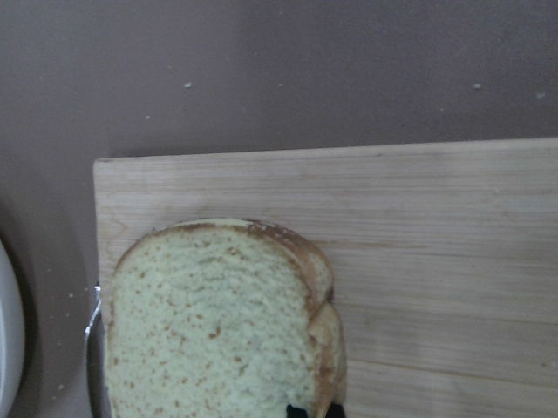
Judging by eye, the spot at (x=318, y=244) is 168 mm from the camera.
The spot at (x=78, y=400) sits 246 mm from the camera.
The spot at (x=340, y=178) has a depth from the camera of 164 mm.
The spot at (x=545, y=119) has a depth from the camera of 153 mm.
Ranking the spot at (x=1, y=301) and the spot at (x=528, y=260) by depth, the farther comes out as the spot at (x=1, y=301).
The estimated depth of the spot at (x=374, y=306) from the camera is 161 mm.
